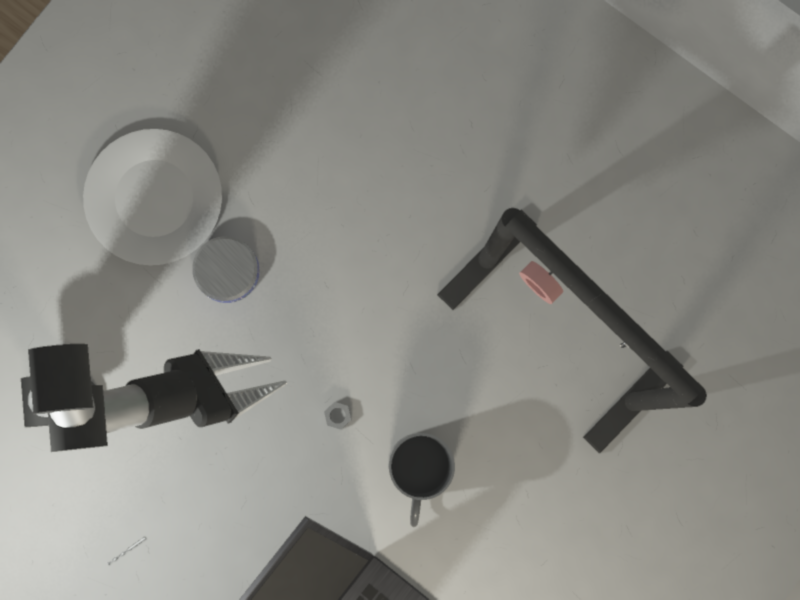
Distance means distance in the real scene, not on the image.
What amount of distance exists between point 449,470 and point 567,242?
343 millimetres

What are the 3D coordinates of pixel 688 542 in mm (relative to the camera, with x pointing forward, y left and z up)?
(1640, -376, -316)

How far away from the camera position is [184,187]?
1673mm

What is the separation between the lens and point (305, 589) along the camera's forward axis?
152.9cm

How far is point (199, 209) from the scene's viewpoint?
166.5 centimetres

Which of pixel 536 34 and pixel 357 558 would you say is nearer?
pixel 357 558

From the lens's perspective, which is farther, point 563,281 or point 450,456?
point 450,456

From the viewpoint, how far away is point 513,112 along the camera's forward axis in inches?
66.71

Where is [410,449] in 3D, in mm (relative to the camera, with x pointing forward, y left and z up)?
(1642, -14, -195)

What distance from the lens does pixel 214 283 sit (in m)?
1.629

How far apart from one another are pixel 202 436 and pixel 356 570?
26.5 centimetres

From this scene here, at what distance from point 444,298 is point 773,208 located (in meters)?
0.459

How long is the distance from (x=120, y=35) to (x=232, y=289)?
15.15 inches

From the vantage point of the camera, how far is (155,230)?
1.666 meters

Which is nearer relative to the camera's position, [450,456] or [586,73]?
[450,456]

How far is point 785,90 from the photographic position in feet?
5.211

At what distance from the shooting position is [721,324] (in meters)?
1.670

